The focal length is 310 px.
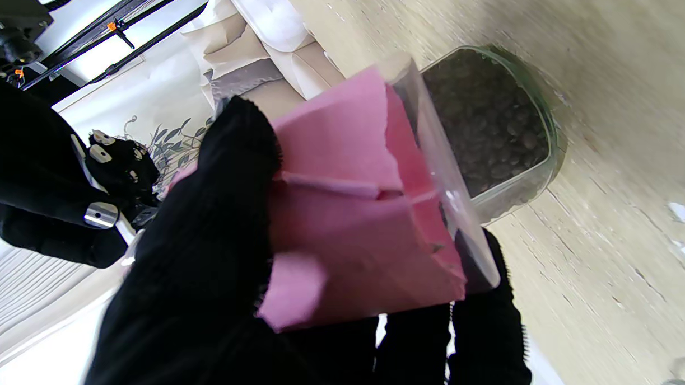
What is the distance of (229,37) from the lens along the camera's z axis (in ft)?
3.322

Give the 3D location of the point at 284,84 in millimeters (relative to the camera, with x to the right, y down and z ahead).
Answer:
(-147, -271, 776)

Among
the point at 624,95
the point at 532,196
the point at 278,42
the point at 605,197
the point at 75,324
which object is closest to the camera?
the point at 624,95

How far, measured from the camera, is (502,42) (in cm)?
18.5

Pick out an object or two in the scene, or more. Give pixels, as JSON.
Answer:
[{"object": "pink label", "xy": [349, 217]}]

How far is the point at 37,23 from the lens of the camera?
0.538 feet

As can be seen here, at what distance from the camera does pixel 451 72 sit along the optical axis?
18.7 centimetres

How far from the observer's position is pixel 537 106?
17.2 cm

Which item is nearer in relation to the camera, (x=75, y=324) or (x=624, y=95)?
(x=624, y=95)

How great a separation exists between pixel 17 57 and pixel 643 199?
13.40 inches

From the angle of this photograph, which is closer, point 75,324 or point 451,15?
point 451,15

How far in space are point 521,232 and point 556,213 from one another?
0.075m

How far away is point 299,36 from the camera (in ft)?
2.825

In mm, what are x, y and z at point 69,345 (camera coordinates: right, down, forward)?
(-560, 314, 589)

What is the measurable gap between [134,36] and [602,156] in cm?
154.3

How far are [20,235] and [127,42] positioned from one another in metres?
1.383

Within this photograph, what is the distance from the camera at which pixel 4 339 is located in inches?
24.66

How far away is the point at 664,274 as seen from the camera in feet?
0.545
